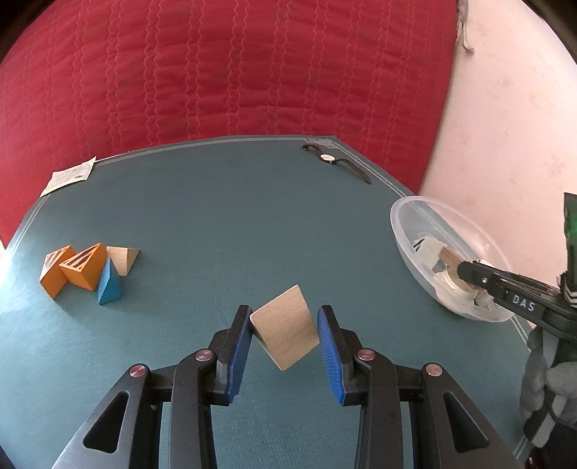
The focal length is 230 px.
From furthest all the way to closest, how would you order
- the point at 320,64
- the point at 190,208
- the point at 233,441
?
the point at 320,64, the point at 190,208, the point at 233,441

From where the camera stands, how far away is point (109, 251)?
0.602 ft

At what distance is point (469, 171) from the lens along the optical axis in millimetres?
655

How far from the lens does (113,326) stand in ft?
0.47

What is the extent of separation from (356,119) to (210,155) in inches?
17.30

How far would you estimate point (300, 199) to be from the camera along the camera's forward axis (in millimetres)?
325

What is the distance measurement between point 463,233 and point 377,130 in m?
0.47

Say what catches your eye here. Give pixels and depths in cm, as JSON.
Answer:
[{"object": "teal table", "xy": [197, 221], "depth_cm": 26.3}, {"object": "pale wooden block", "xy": [285, 334], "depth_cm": 10.7}]

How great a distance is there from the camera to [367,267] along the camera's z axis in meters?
0.24

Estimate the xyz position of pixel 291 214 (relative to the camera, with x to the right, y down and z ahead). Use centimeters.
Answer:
(0.3, -2.6, 29.4)

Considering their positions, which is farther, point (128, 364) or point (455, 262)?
point (455, 262)

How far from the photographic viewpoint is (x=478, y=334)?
6.87 inches

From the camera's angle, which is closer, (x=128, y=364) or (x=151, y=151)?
(x=128, y=364)

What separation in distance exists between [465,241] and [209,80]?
619 millimetres

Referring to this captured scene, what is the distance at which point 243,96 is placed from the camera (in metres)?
0.48

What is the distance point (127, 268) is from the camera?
186 millimetres

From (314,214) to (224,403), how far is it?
0.26m

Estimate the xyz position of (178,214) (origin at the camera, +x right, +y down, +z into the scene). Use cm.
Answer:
(-13.9, -2.7, 26.9)
